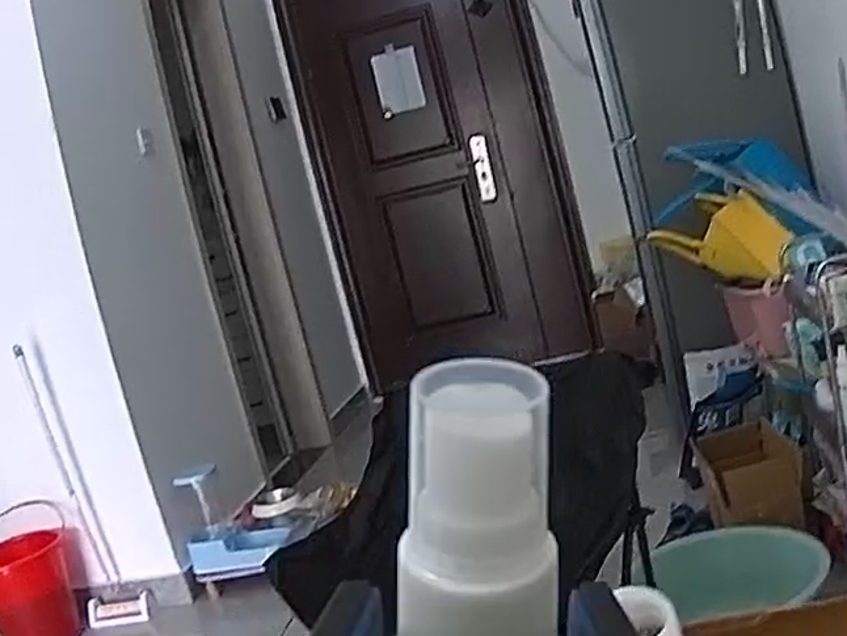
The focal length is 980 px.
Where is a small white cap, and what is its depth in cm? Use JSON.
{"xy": [475, 550], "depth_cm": 11.4}
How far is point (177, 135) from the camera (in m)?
3.351
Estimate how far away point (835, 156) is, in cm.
232.8
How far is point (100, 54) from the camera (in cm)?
276.0
